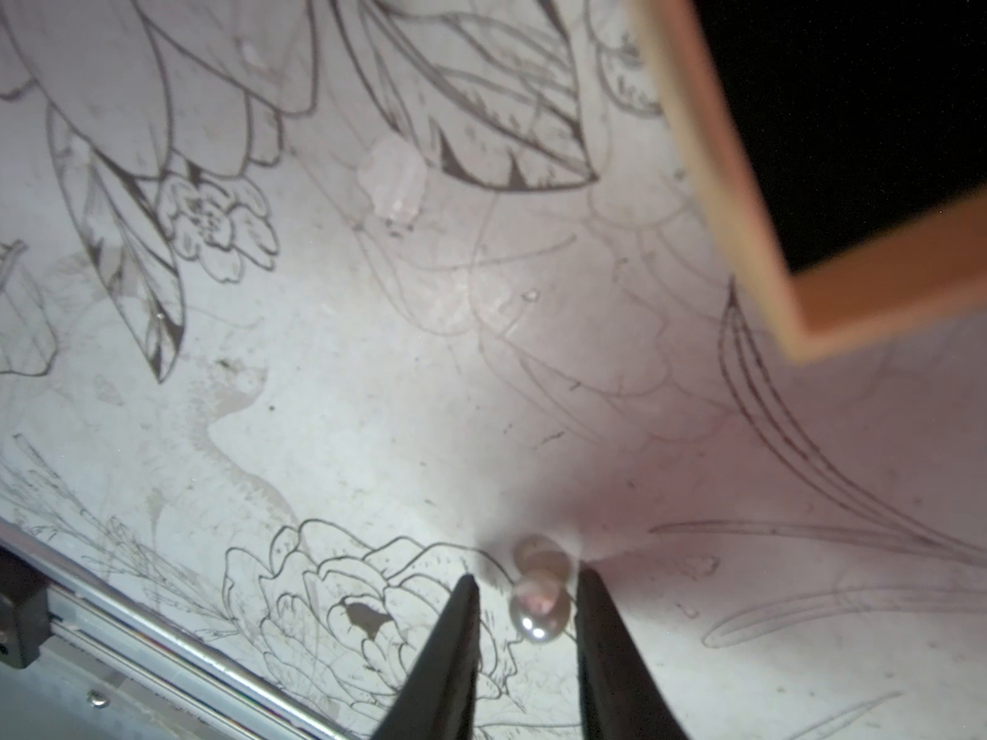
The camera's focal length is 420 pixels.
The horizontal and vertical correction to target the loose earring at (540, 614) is 0.1 in right and 0.1 in down.
